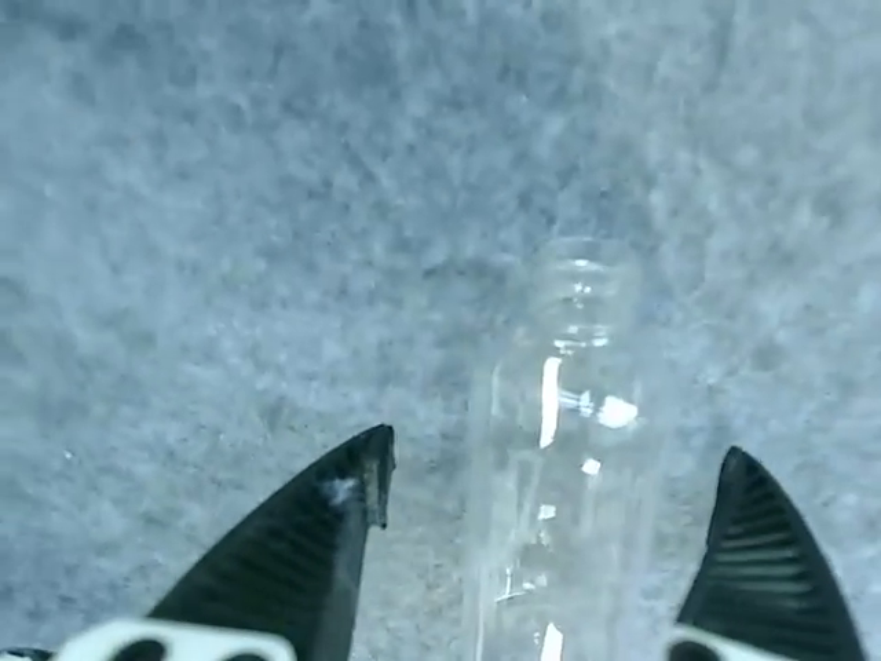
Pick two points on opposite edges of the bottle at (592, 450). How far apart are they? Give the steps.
True size ≈ 4.7 cm
Endpoints: (470, 447), (660, 452)
Size in the image = √((660 − 470)² + (452 − 447)²) = 190 px
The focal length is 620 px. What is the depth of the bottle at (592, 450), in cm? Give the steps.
Depth = focal length × true size / size in the image = 620 × 4.7 / 190 = 15.3 cm
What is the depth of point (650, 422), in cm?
15.1
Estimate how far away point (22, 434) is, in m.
0.163
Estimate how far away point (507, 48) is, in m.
0.117
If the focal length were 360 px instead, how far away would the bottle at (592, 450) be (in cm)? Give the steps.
Depth = focal length × true size / size in the image = 360 × 4.7 / 190 = 8.9 cm
